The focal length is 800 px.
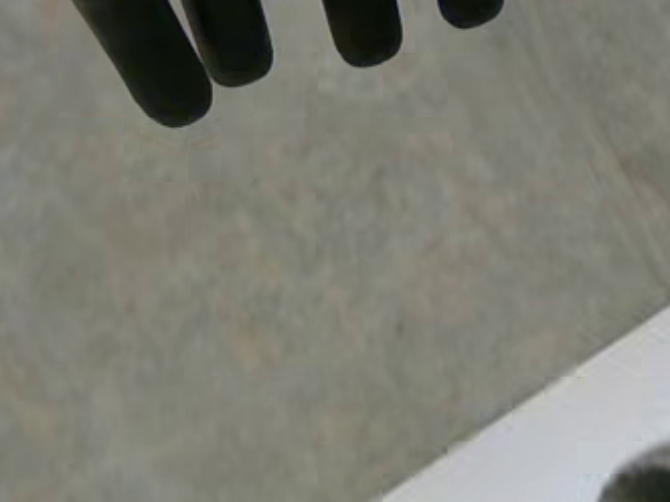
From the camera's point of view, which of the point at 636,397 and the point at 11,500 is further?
the point at 11,500

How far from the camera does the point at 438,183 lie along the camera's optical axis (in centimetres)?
61.2

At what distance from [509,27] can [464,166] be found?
0.385 feet

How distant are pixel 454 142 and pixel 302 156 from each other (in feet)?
0.385

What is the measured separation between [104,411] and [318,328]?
0.166 m

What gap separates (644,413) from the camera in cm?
46.1

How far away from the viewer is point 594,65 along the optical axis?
2.008ft

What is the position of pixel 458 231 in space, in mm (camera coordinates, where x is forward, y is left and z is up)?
(613, -97, 15)

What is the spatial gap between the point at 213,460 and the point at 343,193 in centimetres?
22.1

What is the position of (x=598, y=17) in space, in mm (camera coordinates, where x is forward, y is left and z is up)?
(611, -211, 189)

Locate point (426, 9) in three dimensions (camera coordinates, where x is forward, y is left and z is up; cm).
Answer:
(61.0, -7.1, 18.9)

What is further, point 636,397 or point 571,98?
point 571,98

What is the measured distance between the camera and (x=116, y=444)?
61.3cm

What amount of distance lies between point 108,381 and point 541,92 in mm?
394

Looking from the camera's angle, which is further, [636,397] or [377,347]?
[377,347]

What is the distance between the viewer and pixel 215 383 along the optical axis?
24.14 inches

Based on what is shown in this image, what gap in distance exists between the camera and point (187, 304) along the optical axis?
61.2 cm

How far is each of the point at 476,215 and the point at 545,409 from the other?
15.6 cm

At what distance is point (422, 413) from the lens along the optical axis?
2.018 ft

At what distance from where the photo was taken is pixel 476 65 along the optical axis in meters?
0.611

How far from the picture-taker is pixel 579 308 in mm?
615
